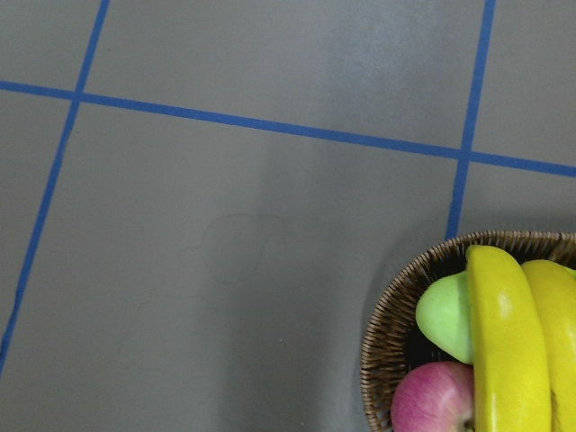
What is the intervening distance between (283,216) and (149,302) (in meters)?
0.156

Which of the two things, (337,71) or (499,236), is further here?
(337,71)

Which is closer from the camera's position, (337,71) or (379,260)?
(379,260)

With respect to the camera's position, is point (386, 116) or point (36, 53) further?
point (36, 53)

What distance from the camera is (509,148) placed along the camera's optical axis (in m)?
0.388

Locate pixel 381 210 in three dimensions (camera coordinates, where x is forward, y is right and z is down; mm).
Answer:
(394, 88, -4)

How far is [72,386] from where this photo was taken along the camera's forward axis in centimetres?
40.4

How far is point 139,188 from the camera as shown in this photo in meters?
0.422

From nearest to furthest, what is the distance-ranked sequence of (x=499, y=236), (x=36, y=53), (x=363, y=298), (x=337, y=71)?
(x=499, y=236), (x=363, y=298), (x=337, y=71), (x=36, y=53)

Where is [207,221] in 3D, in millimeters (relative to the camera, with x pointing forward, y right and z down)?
(411, -80, 7)

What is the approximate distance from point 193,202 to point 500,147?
300 mm

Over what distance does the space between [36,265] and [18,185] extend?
8.8 centimetres

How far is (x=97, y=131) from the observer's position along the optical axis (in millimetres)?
435

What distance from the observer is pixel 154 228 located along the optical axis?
41.5 centimetres

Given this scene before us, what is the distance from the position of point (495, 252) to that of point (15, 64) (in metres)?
0.514

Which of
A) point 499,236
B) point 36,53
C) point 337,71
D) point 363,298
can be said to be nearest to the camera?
point 499,236

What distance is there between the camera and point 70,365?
407 millimetres

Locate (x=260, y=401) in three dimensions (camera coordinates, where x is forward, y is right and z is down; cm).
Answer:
(38.4, -2.6, 17.3)

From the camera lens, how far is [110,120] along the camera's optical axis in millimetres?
435

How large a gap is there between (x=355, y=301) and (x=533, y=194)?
0.626ft

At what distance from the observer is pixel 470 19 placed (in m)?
0.407

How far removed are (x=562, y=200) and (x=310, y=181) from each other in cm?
23.1

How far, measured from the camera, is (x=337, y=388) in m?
0.378
